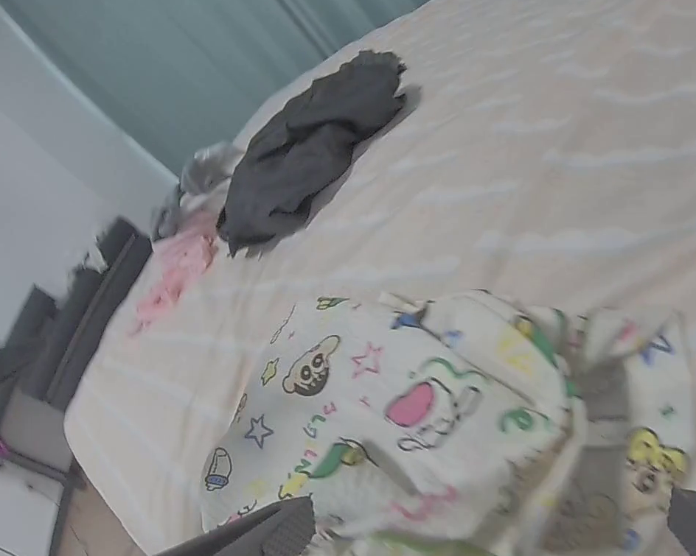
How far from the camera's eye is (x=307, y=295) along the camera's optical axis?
39.7 centimetres

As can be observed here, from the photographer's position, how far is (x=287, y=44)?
1.657 m

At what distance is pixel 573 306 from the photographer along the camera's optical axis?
0.618 feet

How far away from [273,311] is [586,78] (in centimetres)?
40.1

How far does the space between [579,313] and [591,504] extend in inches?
4.10

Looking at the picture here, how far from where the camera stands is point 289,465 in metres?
0.222

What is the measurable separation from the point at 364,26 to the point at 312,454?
1.710 meters

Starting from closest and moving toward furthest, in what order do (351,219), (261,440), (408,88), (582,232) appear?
(582,232) < (261,440) < (351,219) < (408,88)

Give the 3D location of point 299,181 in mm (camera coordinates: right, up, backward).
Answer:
(-63, 120, -495)

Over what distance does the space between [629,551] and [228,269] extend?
2.002 ft

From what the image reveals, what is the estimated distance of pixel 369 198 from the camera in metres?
0.434

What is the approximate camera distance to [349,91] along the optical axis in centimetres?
51.4

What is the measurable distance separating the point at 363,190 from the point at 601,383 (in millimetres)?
359

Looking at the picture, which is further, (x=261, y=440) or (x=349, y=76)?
(x=349, y=76)

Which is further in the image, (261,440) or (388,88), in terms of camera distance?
(388,88)

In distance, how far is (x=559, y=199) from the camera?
0.239 metres

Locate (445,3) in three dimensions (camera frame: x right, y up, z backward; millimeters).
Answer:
(214, 766, -920)

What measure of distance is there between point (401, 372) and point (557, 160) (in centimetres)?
20.4

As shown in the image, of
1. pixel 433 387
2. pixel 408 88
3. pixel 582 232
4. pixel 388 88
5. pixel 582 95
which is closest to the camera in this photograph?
pixel 433 387

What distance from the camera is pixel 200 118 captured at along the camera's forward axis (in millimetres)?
2223

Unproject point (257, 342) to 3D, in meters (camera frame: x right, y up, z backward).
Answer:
(-0.097, -0.067, -0.415)

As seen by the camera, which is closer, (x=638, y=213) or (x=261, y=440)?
(x=638, y=213)

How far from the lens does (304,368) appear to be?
261 mm
